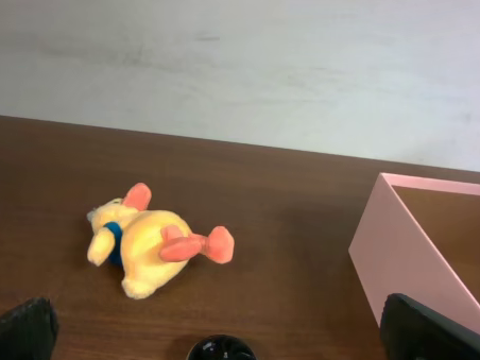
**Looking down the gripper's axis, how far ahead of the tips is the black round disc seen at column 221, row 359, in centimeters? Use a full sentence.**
The fingertips would draw level with the black round disc seen at column 221, row 359 after a forward move of 9.4 centimeters.

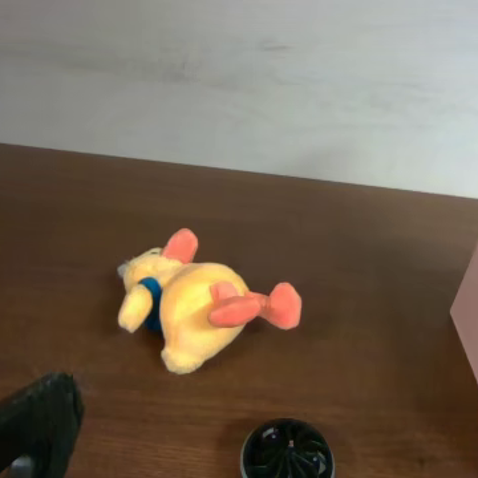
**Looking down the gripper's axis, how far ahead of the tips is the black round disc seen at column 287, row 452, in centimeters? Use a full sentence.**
The fingertips would draw level with the black round disc seen at column 287, row 452 after a forward move of 9.2 centimeters.

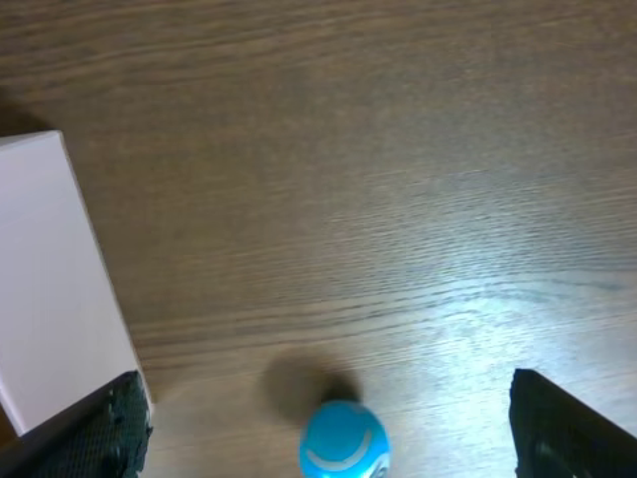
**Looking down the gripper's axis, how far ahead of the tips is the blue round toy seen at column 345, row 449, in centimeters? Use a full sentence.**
The fingertips would draw level with the blue round toy seen at column 345, row 449 after a forward move of 10.5 centimeters.

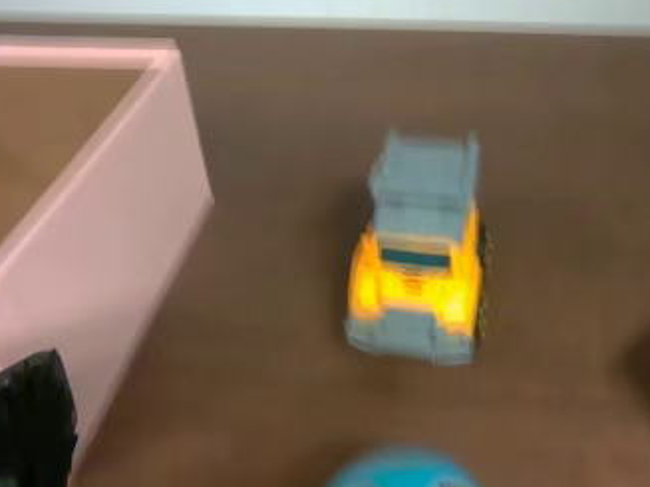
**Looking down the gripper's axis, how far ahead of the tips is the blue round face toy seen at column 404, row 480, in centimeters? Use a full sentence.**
The fingertips would draw level with the blue round face toy seen at column 404, row 480 after a forward move of 6.5 centimeters.

